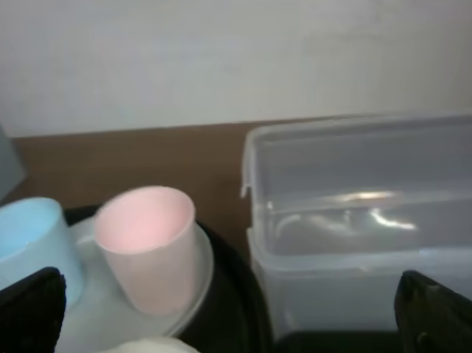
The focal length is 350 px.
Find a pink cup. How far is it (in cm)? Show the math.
Position in the image: (143, 225)
Edges: (142, 188), (150, 314)
Apparent size = √((150 - 142)² + (314 - 188)²) = 126 px
Real size ≈ 10.5 cm
Distance = focal length × real size / apparent size = 350 × 10.5 / 126 = 29.2 cm
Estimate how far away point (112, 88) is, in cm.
62.8
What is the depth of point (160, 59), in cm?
59.5
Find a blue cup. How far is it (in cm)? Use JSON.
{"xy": [18, 255], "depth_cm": 24.4}
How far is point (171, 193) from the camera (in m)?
0.288
